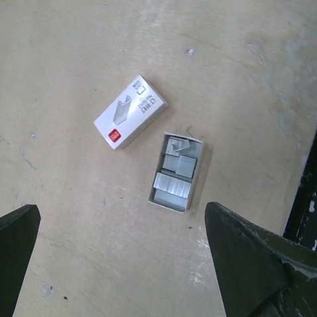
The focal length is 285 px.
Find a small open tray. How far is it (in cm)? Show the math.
Location: (195, 175)
Edges: (168, 209), (186, 136)
Size in the image = √((186 − 168)² + (209 − 136)²) = 75 px
Physical size ≈ 5.6 cm
Depth = focal length × physical size ÷ size in the image = 285 × 5.6 ÷ 75 = 21.3 cm
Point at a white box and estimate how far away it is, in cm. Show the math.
Location: (129, 112)
Edges: (103, 137), (155, 89)
Size in the image = √((155 − 103)² + (137 − 89)²) = 71 px
Physical size ≈ 5.5 cm
Depth = focal length × physical size ÷ size in the image = 285 × 5.5 ÷ 71 = 22.1 cm
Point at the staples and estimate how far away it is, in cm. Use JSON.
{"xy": [174, 187], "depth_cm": 21.0}
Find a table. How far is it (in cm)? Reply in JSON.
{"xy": [249, 59], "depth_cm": 20.0}
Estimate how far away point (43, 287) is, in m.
0.277
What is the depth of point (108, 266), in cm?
24.8
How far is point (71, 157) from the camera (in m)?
0.260
